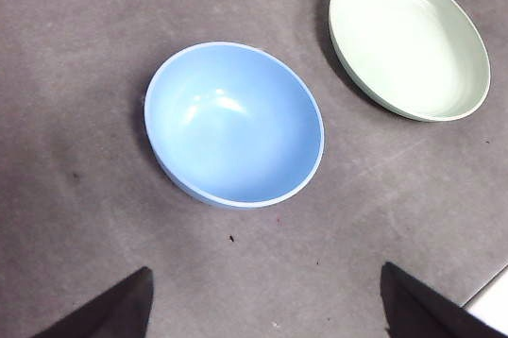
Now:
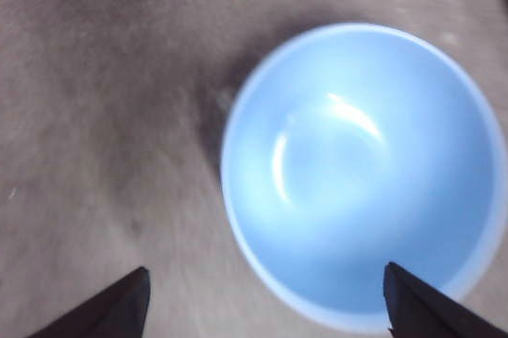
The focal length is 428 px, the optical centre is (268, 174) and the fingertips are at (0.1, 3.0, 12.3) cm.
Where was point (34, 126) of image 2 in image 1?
[5, 107]
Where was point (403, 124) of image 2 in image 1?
[264, 110]
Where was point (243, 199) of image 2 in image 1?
[161, 142]
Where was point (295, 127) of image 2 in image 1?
[194, 107]
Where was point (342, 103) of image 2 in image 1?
[226, 95]
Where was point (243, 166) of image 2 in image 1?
[158, 122]
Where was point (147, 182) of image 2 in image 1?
[87, 148]
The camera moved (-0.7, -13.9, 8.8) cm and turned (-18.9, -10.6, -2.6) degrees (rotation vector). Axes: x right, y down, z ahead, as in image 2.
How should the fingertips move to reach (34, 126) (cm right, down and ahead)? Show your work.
Same point in image 1: (5, 107)
Lens distortion: small
Without the rotation = (5, 107) rotated by (18.9, 10.6, 2.6) degrees = (88, -48)
Shift in y = -48 - 126 = -174 px
Pixels from centre = -48 - 174 = -222 px
Depth = (focal length * move down - pixels from centre * move ahead) / shift = (428 * (-13.9) - (-222) * 8.8) / (-174) = (-5949.2 - (-1953.6)) / (-174) = -3995.6 / (-174) = 23.0 cm
Right of the camera = (x - centre x) * depth / focal length = (34 - 268) * 23.0 / 428 = -12.6 cm
Down from the camera = (y - centre y) * depth / focal length = (126 - 174) * 23.0 / 428 = -2.6 cm
From the fingertips = (right, down, depth) - fingertips = (-12.6, -2.6, 23.0) - (0.1, 3.0, 12.3) = (-12.7, -5.6, 10.7) cm
If I closed now, would that point be between the fingertips? no
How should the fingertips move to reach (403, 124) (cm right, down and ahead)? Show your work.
Same point in image 1: (264, 110)
Lens distortion: small
Without the rotation = (264, 110) rotated by (18.9, 10.6, 2.6) degrees = (356, -49)
Shift in y = -49 - 124 = -173 px
Pixels from centre = -49 - 174 = -223 px
Depth = (focal length * move down - pixels from centre * move ahead) / shift = (428 * (-13.9) - (-223) * 8.8) / (-173) = (-5949.2 - (-1962.4)) / (-173) = -3986.8 / (-173) = 23.0 cm
Right of the camera = (x - centre x) * depth / focal length = (403 - 268) * 23.0 / 428 = 7.3 cm
Down from the camera = (y - centre y) * depth / focal length = (124 - 174) * 23.0 / 428 = -2.7 cm
From the fingertips = (right, down, depth) - fingertips = (7.3, -2.7, 23.0) - (0.1, 3.0, 12.3) = (7.2, -5.7, 10.7) cm
If I closed now, would that point be between the fingertips? no
